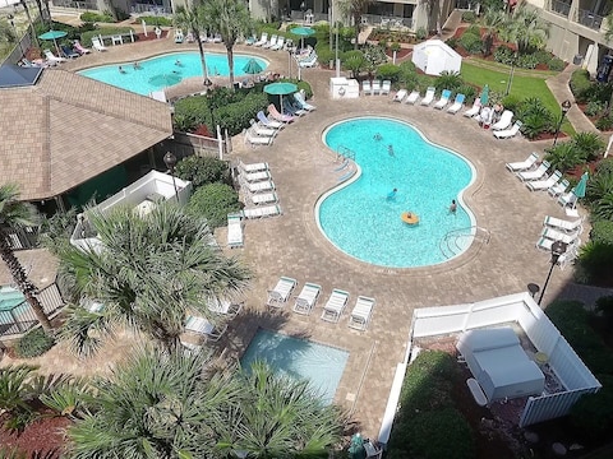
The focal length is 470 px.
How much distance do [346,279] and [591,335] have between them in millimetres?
8650

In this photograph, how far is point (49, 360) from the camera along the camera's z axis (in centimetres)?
1621

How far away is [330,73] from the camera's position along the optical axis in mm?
36610

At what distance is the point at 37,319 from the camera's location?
1687 cm

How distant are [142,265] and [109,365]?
6494mm

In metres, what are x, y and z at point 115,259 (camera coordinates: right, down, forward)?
(-4.38, 0.69, 11.13)

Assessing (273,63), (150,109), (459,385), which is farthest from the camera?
(273,63)

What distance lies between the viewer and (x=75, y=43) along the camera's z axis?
131 feet

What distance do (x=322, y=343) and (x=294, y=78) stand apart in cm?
2393

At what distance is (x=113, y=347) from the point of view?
16517 millimetres

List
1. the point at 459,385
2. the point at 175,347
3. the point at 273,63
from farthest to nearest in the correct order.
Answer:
the point at 273,63
the point at 459,385
the point at 175,347

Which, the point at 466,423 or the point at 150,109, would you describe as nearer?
the point at 466,423

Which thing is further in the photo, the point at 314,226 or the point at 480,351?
the point at 314,226

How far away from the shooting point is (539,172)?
2404cm

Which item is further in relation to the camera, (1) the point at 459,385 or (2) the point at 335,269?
(2) the point at 335,269

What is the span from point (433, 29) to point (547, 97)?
1488 cm

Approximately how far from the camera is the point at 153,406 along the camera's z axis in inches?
385

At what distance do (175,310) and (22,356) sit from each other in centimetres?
858

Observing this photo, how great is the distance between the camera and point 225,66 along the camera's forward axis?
128 feet

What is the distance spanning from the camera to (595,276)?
18.1 meters

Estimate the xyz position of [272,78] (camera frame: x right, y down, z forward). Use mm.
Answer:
(-2419, -10962, 34474)

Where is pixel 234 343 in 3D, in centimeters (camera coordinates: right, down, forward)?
(-245, 391, 1633)

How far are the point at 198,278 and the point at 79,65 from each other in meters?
33.9
